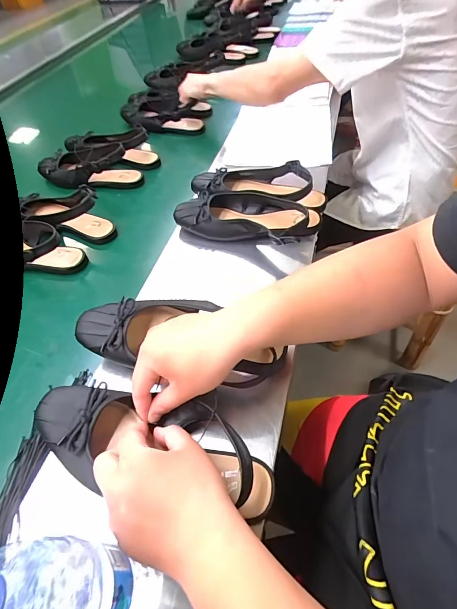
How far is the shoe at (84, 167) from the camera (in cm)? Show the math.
Edge pixels: (37, 170), (140, 171)
Real size across the line of sight ≈ 22.5 cm
Size in the image = √((140 - 37)² + (171 - 170)²) = 103 px
Focal length ≈ 340 px
Depth = focal length × real size / size in the image = 340 × 22.5 / 103 = 74.3 cm
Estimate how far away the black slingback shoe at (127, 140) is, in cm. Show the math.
Edge pixels: (64, 140), (160, 164)
Real size across the line of sight ≈ 23.4 cm
Size in the image = √((160 - 64)² + (164 - 140)²) = 99 px
Depth = focal length × real size / size in the image = 340 × 23.4 / 99 = 80.4 cm
